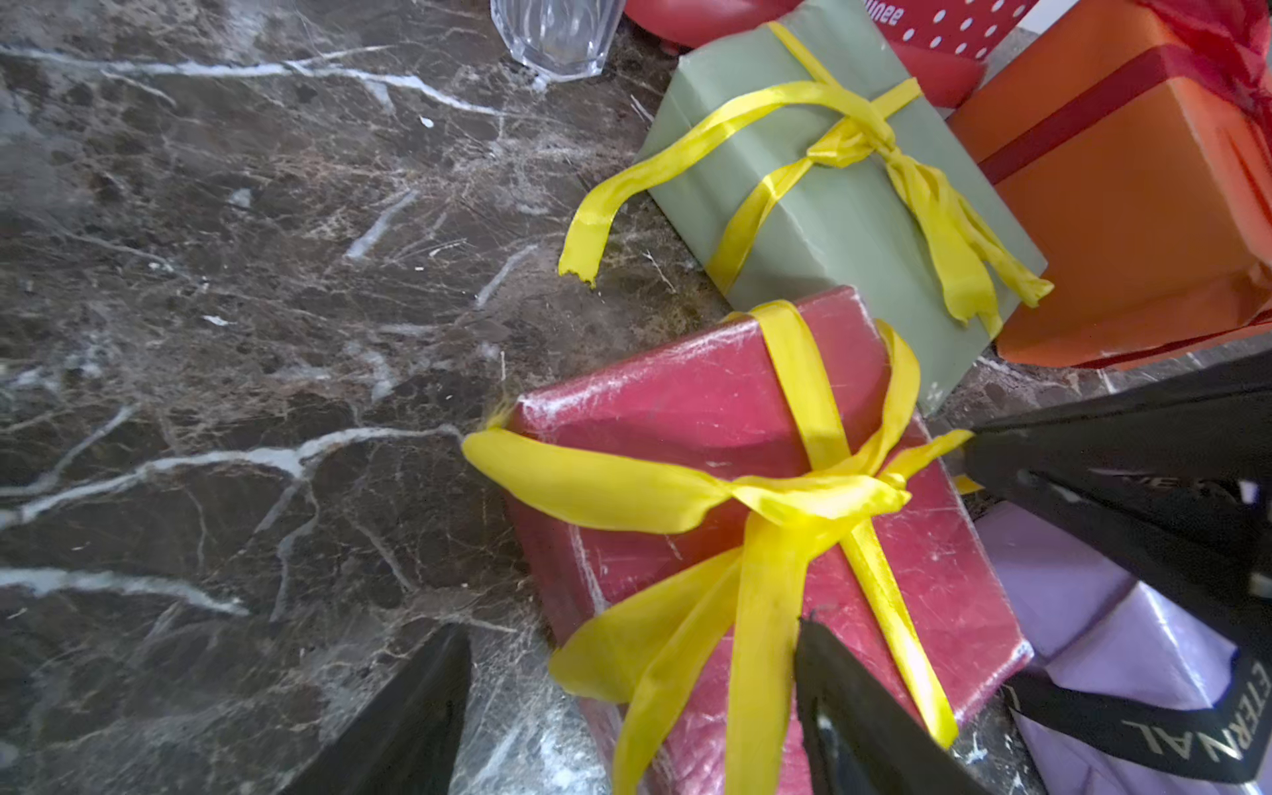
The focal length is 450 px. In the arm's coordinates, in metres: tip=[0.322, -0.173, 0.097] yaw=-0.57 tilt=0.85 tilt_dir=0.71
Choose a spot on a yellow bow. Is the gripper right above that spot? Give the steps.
Yellow bow: at (813, 501)
Spot straight below the gripper: (618, 641)
Gap right in the picture ~ 0.044 m
Gap up in the picture ~ 0.029 m
Picture right, in the arm's axes = (cos(yaw), sin(yaw)) = (cos(-0.57), sin(-0.57)) = (0.842, -0.540)
Picture up, in the arm's axes = (-sin(yaw), cos(yaw)) = (0.540, 0.842)
Move = gap right * picture right + gap up * picture up = 0.044 * (0.842, -0.540) + 0.029 * (0.540, 0.842) = (0.053, 0.001) m
Goal = tip + move = (0.322, -0.173) + (0.053, 0.001) = (0.375, -0.172) m
Length of the move = sqrt(0.053**2 + 0.001**2) = 0.053 m
Lined up (within 0.02 m)? 0.053 >= 0.02, so no
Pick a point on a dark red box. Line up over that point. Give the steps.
Dark red box: at (674, 413)
Spot straight below the gripper: (618, 641)
Gap right in the picture ~ 0.016 m
Gap up in the picture ~ 0.053 m
Picture right, in the arm's axes = (cos(yaw), sin(yaw)) = (cos(-0.57), sin(-0.57)) = (0.842, -0.540)
Picture up, in the arm's axes = (-sin(yaw), cos(yaw)) = (0.540, 0.842)
Move = gap right * picture right + gap up * picture up = 0.016 * (0.842, -0.540) + 0.053 * (0.540, 0.842) = (0.042, 0.036) m
Goal = tip + move = (0.322, -0.173) + (0.042, 0.036) = (0.364, -0.137) m
Length of the move = sqrt(0.042**2 + 0.036**2) = 0.055 m
Lined up already (within 0.02 m)? 0.055 >= 0.02, so no
